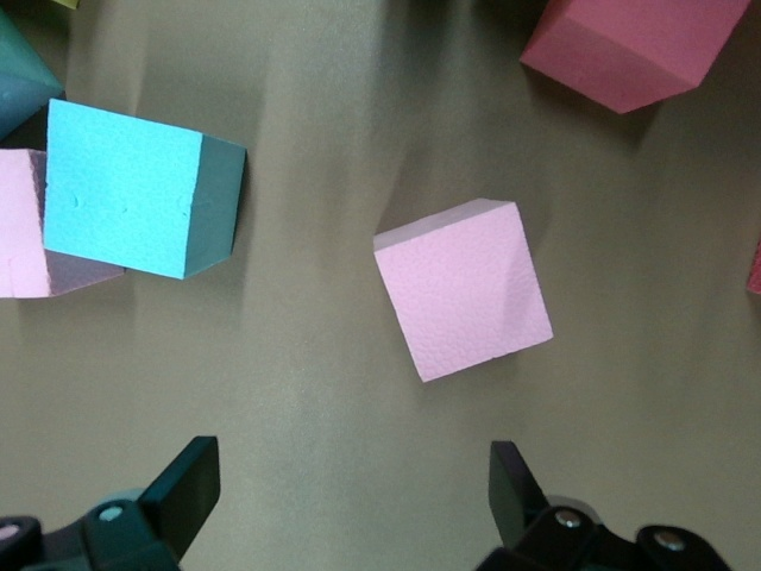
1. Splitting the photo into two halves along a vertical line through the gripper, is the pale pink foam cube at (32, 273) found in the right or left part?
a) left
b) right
a
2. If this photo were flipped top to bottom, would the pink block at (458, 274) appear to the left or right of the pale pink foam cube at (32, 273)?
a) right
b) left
a
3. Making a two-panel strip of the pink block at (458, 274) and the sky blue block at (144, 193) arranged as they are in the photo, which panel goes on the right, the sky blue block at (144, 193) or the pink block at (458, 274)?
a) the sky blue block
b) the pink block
b
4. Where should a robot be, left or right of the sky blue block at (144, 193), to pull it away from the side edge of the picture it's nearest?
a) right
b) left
a
